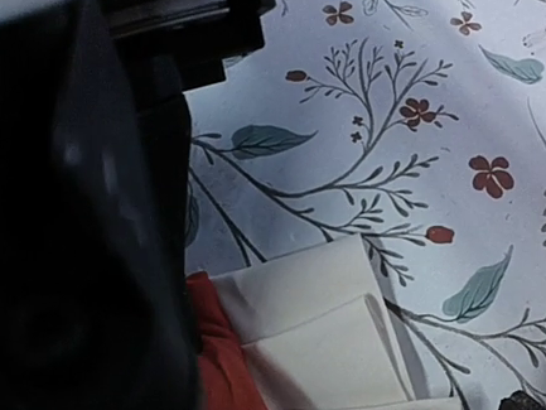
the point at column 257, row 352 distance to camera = 14 centimetres
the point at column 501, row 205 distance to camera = 13 centimetres
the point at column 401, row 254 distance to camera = 14 centimetres
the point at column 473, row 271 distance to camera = 13 centimetres
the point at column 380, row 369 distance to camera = 13 centimetres
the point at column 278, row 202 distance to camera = 15 centimetres
